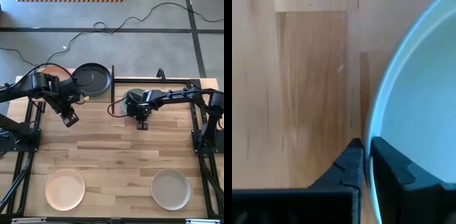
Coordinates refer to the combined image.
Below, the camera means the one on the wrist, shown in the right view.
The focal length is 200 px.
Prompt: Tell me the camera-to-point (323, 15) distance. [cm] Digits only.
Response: 10.8

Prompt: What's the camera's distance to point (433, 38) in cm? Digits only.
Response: 11.1

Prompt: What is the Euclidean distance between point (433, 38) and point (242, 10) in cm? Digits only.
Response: 10.3

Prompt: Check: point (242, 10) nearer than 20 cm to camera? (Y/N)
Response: Y

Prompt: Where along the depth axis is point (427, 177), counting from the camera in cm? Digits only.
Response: 6.5

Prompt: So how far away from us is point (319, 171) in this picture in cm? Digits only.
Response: 12.5

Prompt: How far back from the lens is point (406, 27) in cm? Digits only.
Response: 11.1

